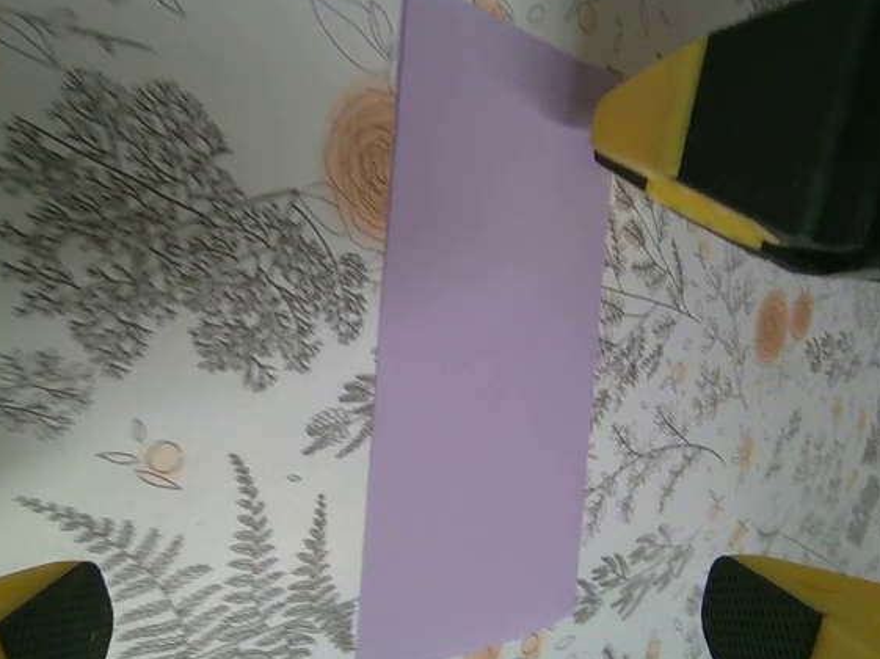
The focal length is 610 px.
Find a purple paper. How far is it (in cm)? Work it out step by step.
Location: (487, 347)
Endpoints: (464, 653), (512, 27)
Size in the image = sqrt((512 - 464)^2 + (653 - 27)^2) = 628 px
Real size: about 19.9 cm
Depth = focal length * real size / size in the image = 610 * 19.9 / 628 = 19.3 cm
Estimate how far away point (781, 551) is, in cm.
37.6
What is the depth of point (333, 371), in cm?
15.8
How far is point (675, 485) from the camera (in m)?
0.280
